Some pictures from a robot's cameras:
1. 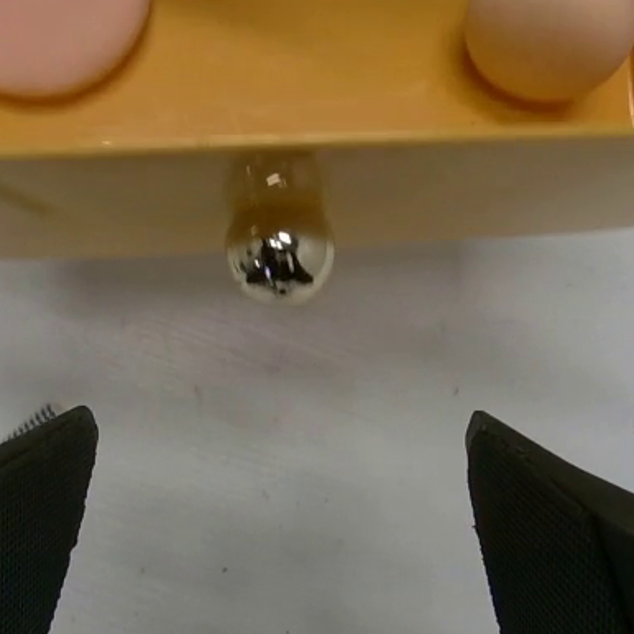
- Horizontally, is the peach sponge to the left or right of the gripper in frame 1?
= right
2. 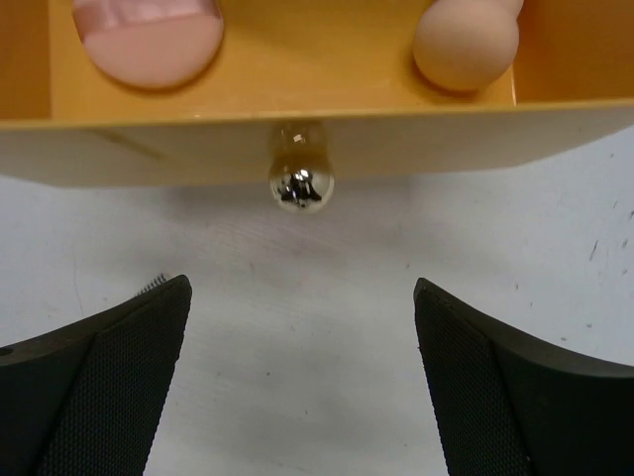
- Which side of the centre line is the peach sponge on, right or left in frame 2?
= right
